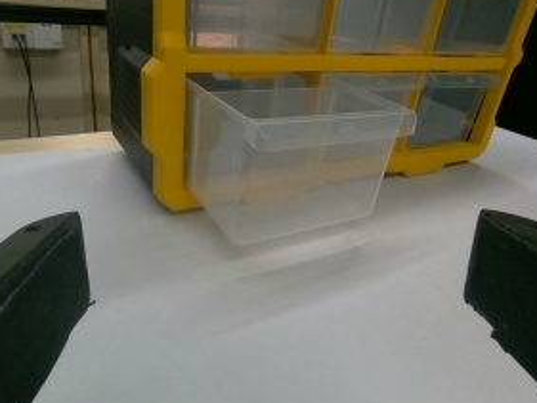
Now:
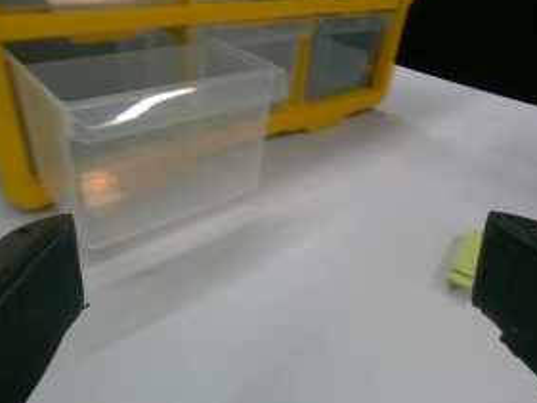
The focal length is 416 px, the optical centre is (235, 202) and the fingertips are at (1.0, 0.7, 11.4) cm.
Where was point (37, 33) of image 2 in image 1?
[212, 68]
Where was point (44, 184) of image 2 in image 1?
[193, 189]
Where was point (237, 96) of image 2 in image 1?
[374, 129]
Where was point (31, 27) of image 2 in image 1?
[209, 64]
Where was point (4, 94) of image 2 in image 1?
[180, 113]
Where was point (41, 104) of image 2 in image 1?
[209, 123]
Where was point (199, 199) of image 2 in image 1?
[324, 216]
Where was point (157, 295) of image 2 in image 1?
[285, 292]
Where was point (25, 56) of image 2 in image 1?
[205, 85]
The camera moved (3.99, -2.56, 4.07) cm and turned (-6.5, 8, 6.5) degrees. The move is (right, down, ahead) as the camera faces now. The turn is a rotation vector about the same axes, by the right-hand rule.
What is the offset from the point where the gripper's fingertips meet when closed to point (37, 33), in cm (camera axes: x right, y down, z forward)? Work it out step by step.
Same point in image 1: (212, 68)
Lens distortion: small
With the camera's turn undone = (212, 68) rotated by (6.5, -8, -6.5) degrees = (132, 17)
Disparity in x = 132 - 37 = 95 px
Pixels from centre = 132 - 235 = -103 px
Depth = (focal length * move right - pixels from centre * move ahead) / disparity = (416 * 3.99 - (-103) * 4.07) / 95 = (1659.84 - (-419.21)) / 95 = 2079.05 / 95 = 21.9 cm
Right of the camera = (x - centre x) * depth / focal length = (37 - 235) * 21.9 / 416 = -10.4 cm
Down from the camera = (y - centre y) * depth / focal length = (33 - 202) * 21.9 / 416 = -8.9 cm
From the fingertips = (right, down, depth) - fingertips = (-10.4, -8.9, 21.9) - (1.0, 0.7, 11.4) = (-11.4, -9.6, 10.5) cm
Between the fingers? no
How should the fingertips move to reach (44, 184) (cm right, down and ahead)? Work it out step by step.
Same point in image 1: (193, 189)
Lens distortion: small
With the camera's turn undone = (193, 189) rotated by (6.5, -8, -6.5) degrees = (128, 149)
Disparity in x = 128 - 44 = 84 px
Pixels from centre = 128 - 235 = -107 px
Depth = (focal length * move right - pixels from centre * move ahead) / disparity = (416 * 3.99 - (-107) * 4.07) / 84 = (1659.84 - (-435.49)) / 84 = 2095.33 / 84 = 24.9 cm
Right of the camera = (x - centre x) * depth / focal length = (44 - 235) * 24.9 / 416 = -11.4 cm
Down from the camera = (y - centre y) * depth / focal length = (184 - 202) * 24.9 / 416 = -1.1 cm
From the fingertips = (right, down, depth) - fingertips = (-11.4, -1.1, 24.9) - (1.0, 0.7, 11.4) = (-12.4, -1.8, 13.5) cm
Between the fingers? no
